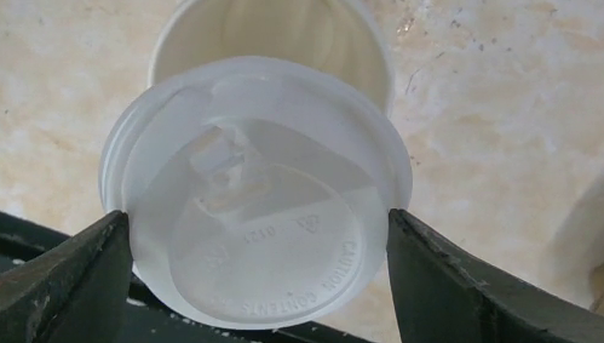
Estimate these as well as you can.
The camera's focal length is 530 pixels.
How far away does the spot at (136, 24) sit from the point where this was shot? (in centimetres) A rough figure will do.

roughly 28cm

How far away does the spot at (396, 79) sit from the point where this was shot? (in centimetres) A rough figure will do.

roughly 30cm

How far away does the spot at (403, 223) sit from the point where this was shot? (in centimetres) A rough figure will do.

roughly 13cm

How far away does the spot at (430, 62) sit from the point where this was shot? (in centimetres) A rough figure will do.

roughly 29cm

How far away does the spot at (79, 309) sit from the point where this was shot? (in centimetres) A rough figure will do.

roughly 10cm

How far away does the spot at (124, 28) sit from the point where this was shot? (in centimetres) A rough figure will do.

roughly 28cm

